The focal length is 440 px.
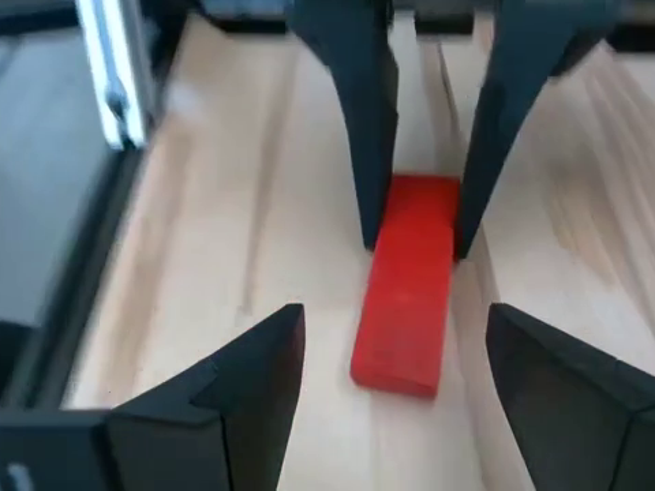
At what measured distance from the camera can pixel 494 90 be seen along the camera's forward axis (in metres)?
0.125

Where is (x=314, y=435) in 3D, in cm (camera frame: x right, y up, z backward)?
(-0.4, -5.6, -13.0)

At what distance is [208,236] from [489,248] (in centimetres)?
10.8

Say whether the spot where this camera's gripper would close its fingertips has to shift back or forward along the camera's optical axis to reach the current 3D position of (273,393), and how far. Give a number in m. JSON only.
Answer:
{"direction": "back", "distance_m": 0.029}

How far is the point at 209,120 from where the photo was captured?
22.1 cm

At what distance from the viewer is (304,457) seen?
4.99 inches

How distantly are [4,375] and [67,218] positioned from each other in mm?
68

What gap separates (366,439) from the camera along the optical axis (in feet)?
0.414

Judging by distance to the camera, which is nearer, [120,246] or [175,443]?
[175,443]

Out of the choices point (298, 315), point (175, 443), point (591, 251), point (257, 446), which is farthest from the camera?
point (591, 251)

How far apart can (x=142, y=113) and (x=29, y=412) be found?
203 mm

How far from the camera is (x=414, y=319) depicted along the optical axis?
0.417 ft

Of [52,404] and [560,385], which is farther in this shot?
[52,404]

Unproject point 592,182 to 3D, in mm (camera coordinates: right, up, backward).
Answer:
(100, 24, -159)

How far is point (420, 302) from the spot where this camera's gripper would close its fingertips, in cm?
2.4

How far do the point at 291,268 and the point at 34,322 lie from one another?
96mm

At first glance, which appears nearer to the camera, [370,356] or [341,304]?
[370,356]

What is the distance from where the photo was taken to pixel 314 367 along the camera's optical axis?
141mm

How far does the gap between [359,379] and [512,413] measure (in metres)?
0.046

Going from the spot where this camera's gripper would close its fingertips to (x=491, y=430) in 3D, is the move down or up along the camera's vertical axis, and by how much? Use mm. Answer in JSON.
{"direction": "down", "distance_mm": 33}

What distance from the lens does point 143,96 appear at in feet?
0.712

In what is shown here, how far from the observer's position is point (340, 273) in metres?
0.158

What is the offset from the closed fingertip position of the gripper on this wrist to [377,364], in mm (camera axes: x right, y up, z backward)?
(-4, -14, -13)

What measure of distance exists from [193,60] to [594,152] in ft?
0.691

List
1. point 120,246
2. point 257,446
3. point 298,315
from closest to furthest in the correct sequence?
1. point 257,446
2. point 298,315
3. point 120,246

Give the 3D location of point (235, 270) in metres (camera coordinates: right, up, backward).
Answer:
(-0.034, -0.009, -0.168)

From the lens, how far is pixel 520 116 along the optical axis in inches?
4.96
